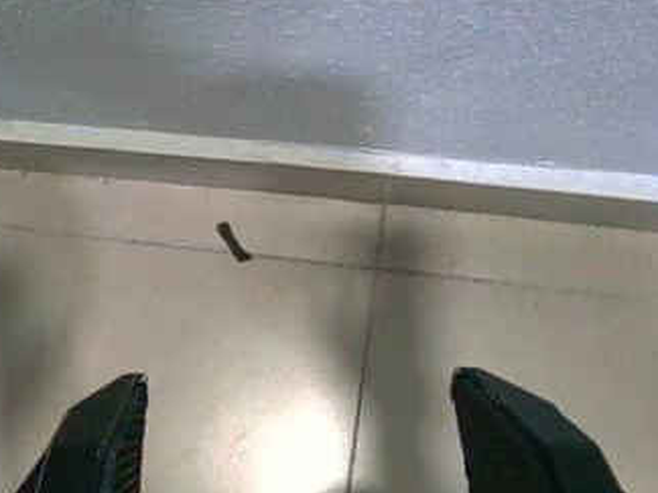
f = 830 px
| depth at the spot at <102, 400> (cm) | 10.5 |
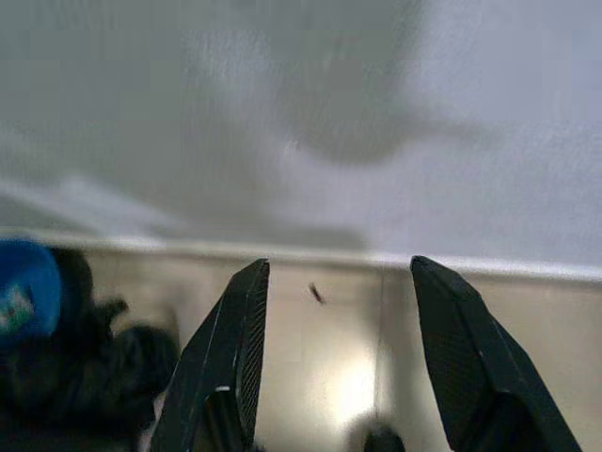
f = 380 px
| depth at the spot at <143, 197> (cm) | 49.0 |
